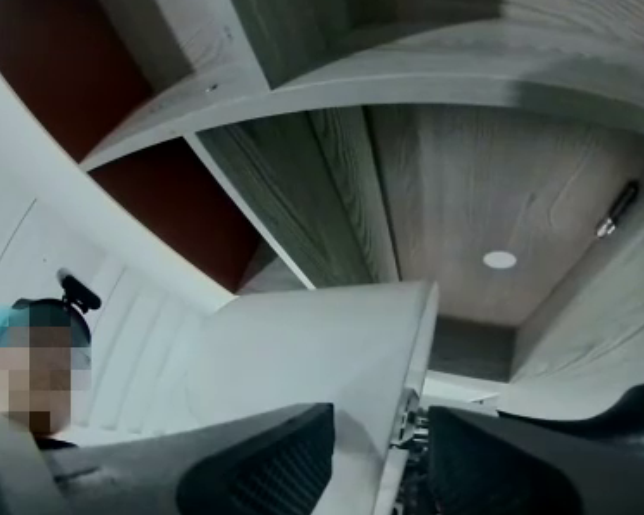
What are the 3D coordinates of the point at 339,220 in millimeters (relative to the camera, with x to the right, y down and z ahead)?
(21, -48, 334)

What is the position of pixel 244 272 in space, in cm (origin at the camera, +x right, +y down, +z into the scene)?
(-14.5, 2.6, 49.1)

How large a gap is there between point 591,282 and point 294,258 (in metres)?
0.36

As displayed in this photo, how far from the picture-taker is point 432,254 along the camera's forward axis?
14.93 inches

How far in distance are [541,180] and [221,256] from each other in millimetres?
462

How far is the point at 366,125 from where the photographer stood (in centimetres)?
23.2

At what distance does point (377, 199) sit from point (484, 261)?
19.8cm

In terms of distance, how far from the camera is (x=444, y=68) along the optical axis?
0.08 meters

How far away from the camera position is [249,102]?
0.374 feet

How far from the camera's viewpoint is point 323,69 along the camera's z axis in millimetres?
104

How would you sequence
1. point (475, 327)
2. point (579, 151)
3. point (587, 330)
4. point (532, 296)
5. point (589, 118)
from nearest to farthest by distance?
1. point (589, 118)
2. point (579, 151)
3. point (587, 330)
4. point (532, 296)
5. point (475, 327)

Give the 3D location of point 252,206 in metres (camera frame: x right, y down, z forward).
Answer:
(-0.052, -0.038, 0.198)

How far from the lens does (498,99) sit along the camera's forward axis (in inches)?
2.69

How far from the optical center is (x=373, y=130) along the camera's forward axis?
9.36 inches

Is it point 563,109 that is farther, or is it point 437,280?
point 437,280

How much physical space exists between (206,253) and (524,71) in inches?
17.11

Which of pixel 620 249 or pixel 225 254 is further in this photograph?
pixel 225 254

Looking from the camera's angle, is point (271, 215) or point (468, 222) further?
point (468, 222)

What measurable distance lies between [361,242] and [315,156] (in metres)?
0.17

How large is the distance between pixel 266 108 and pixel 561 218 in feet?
1.04

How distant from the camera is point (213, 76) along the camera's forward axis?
0.578 feet

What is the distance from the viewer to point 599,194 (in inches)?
6.68

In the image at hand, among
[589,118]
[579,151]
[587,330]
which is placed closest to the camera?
[589,118]
